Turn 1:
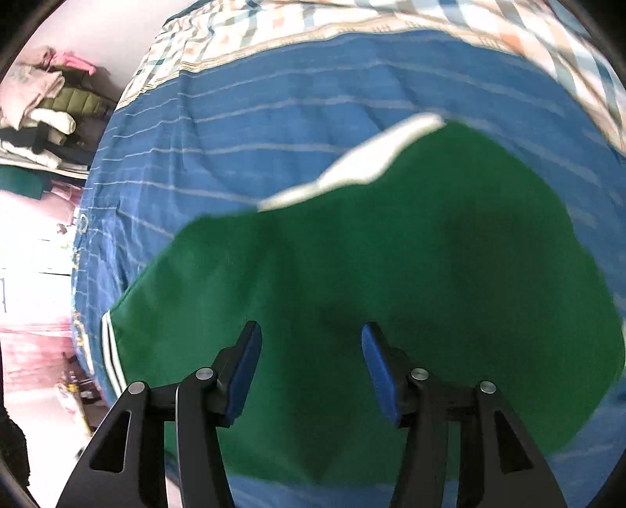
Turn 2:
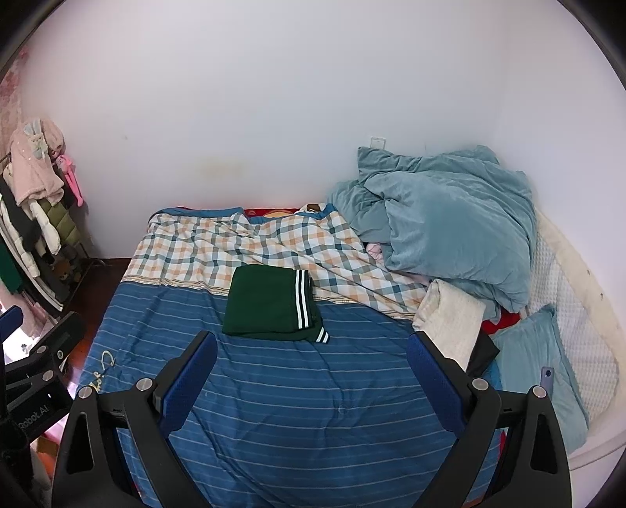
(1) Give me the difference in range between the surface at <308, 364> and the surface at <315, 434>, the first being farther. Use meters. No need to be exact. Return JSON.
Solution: {"estimate_m": 0.21}
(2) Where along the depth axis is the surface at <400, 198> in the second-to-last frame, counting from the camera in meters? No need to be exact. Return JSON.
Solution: {"estimate_m": 0.16}
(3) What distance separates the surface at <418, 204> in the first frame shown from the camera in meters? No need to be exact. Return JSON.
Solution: {"estimate_m": 0.16}
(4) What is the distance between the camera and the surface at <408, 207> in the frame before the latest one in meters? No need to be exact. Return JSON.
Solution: {"estimate_m": 0.16}
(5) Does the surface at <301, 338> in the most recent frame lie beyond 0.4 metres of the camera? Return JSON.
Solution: {"estimate": true}
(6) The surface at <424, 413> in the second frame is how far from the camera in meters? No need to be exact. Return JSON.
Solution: {"estimate_m": 0.71}
